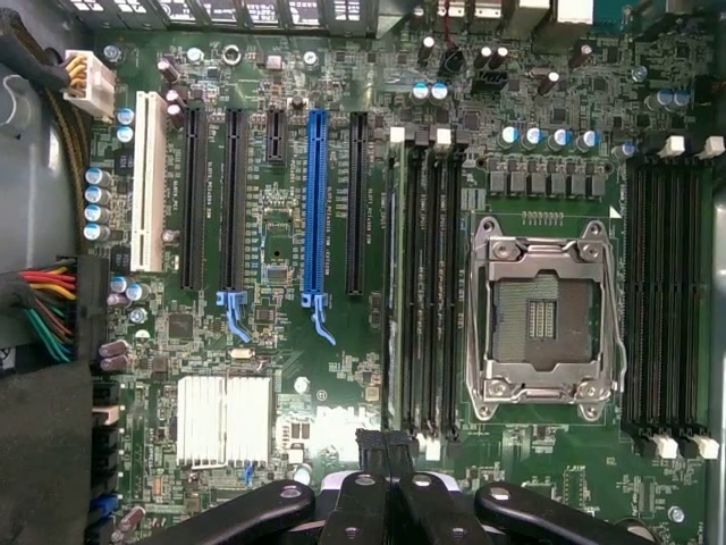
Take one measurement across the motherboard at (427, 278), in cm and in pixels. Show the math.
Actual size ≈ 30.9 cm
Edge pixels: (114, 277), (708, 280)
Size in pixels = √((708 - 114)² + (280 - 277)²) = 594 px
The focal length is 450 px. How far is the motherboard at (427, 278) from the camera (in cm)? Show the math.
Depth = focal length × actual size / size in pixels = 450 × 30.9 / 594 = 23.4 cm
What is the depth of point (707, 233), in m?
0.235
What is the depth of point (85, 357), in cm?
20.9
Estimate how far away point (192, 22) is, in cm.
22.4
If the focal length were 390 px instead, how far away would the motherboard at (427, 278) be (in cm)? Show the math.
Depth = focal length × actual size / size in pixels = 390 × 30.9 / 594 = 20.3 cm
